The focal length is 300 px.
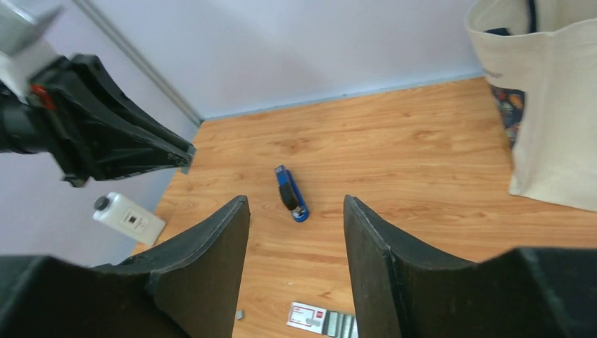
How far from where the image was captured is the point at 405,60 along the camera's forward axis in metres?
0.698

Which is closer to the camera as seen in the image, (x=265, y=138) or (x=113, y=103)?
(x=113, y=103)

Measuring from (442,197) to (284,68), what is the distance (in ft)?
1.697

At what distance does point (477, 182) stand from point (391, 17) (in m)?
0.374

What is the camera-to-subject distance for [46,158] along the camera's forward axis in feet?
2.376

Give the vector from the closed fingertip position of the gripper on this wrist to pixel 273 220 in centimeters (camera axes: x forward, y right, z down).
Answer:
(53.0, -4.3, 10.0)

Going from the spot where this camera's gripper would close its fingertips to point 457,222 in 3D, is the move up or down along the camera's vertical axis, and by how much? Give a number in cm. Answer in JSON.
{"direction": "down", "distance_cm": 7.4}

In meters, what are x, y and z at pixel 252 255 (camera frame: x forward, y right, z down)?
(0.649, -0.093, 0.189)

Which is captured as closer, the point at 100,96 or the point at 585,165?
the point at 100,96

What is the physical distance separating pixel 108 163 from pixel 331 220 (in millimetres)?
434

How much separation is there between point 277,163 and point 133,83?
53.2 cm

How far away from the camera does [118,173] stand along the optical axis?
280 mm

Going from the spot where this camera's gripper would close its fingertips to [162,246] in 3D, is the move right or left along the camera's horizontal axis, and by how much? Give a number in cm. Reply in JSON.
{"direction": "left", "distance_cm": 3.2}

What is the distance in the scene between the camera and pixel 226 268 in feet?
0.341

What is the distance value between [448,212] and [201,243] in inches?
20.59

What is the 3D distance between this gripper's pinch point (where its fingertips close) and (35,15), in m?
0.201

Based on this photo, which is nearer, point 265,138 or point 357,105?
point 357,105

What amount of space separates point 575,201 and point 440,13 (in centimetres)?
40.7

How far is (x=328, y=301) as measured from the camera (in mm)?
521

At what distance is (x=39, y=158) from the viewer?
712 mm

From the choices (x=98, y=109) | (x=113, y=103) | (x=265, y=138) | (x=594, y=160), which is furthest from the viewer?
(x=265, y=138)

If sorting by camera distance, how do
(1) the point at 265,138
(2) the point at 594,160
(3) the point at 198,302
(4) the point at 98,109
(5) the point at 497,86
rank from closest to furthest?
1. (3) the point at 198,302
2. (4) the point at 98,109
3. (2) the point at 594,160
4. (5) the point at 497,86
5. (1) the point at 265,138

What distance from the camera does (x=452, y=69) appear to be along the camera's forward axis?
0.683m

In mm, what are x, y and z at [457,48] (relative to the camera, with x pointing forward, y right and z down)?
(642, 348, -255)

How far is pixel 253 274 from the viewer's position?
620 mm

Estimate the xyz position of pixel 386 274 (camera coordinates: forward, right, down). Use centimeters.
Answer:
(7.5, 2.3, 2.7)

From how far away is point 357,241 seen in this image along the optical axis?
0.361ft
